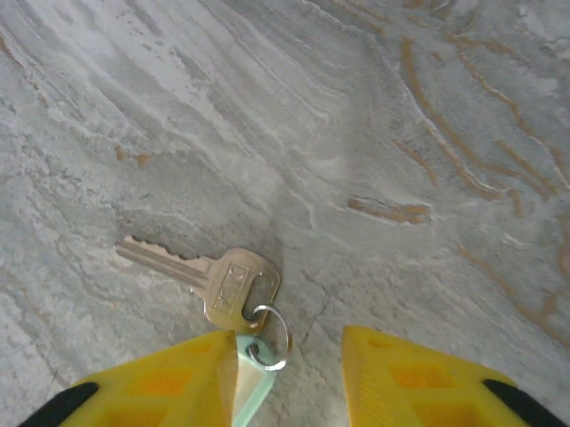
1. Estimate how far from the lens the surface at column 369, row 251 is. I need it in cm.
10.3 centimeters
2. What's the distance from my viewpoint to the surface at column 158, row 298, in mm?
109 millimeters
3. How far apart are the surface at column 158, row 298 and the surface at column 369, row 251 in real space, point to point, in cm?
6.7 centimeters
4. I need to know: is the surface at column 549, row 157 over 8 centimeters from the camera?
yes
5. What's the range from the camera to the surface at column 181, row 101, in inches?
4.2 inches
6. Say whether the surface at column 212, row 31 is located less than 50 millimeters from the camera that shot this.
no
